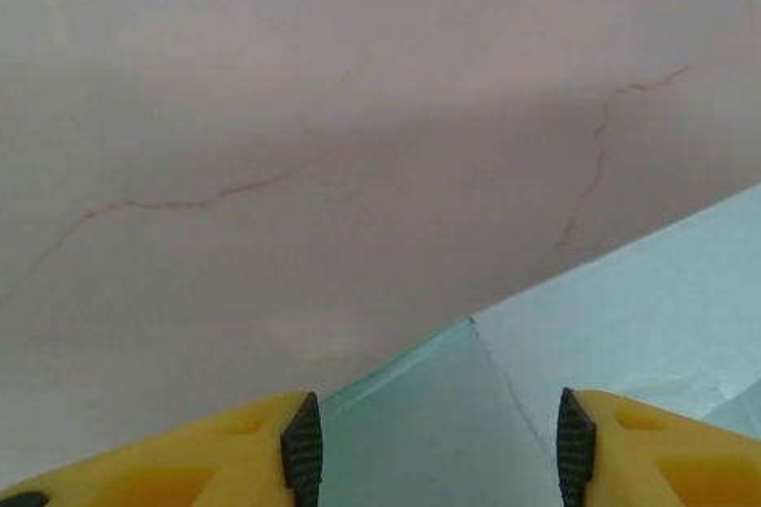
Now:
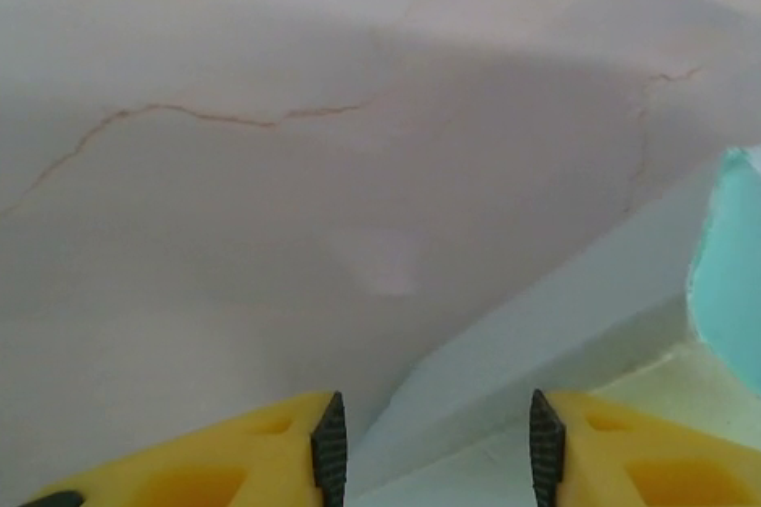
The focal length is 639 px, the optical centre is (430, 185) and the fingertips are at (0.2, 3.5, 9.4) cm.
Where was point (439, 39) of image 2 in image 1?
[372, 103]
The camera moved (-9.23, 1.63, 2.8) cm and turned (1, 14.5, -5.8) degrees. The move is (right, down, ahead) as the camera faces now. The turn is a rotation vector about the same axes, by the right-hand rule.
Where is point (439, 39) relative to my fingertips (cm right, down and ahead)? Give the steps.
Same point in image 1: (372, 103)
Lens distortion: small
With the camera's turn undone = (372, 103) rotated by (-1, -14.5, 5.8) degrees = (211, 96)
Parallax in x = 211 - 439 = -228 px
Pixels from centre = 211 - 430 = -219 px
Depth = (focal length × move right - pixels from centre × move ahead) / parallax = (639 × (-9.23) - (-219) × 2.8) / (-228) = (-5897.97 - (-613.2)) / (-228) = -5284.77 / (-228) = 23.2 cm
Right of the camera = (x - centre x) × depth / focal length = (439 - 430) × 23.2 / 639 = 0.3 cm
Down from the camera = (y - centre y) × depth / focal length = (39 - 185) × 23.2 / 639 = -5.3 cm
From the fingertips = (right, down, depth) - fingertips = (0.3, -5.3, 23.2) - (0.2, 3.5, 9.4) = (0.1, -8.8, 13.8) cm
Is that point where the fingertips would close? no
